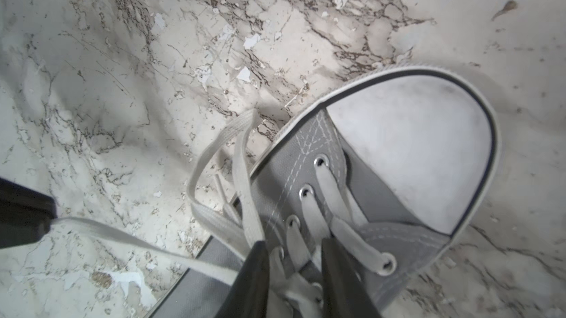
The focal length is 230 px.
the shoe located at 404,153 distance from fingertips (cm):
6
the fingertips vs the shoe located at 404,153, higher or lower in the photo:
lower
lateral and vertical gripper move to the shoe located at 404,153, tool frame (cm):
5 right and 4 up
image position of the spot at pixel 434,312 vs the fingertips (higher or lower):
lower
